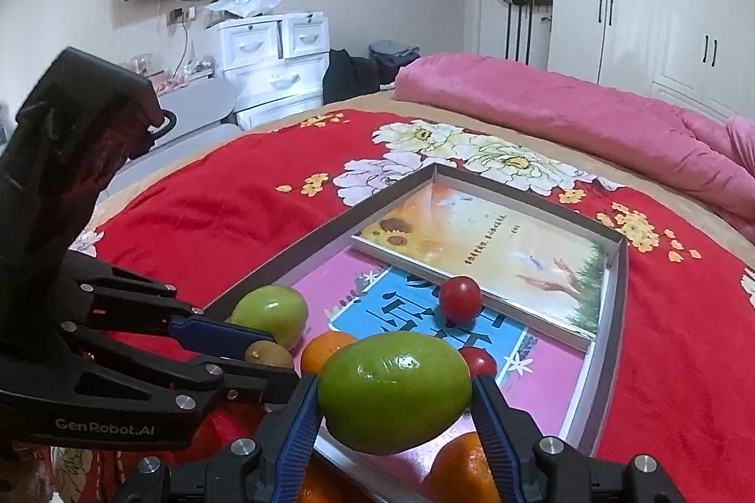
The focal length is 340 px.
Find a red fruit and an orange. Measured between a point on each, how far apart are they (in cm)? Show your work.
Red fruit: at (458, 294), depth ≈ 21.1 cm
Orange: at (461, 484), depth ≈ 12.0 cm
Gap in the image plane ≈ 7.8 cm
Depth gap = 21.1 - 12.0 = 9.1 cm
Total distance = √(gap in the image plane² + depth gap²) = √(7.8² + 9.1²) = 12.0 cm
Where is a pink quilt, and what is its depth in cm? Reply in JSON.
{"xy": [479, 88], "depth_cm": 63.5}
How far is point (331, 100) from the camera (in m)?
1.424
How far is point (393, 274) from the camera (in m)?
0.257
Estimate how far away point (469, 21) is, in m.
2.455
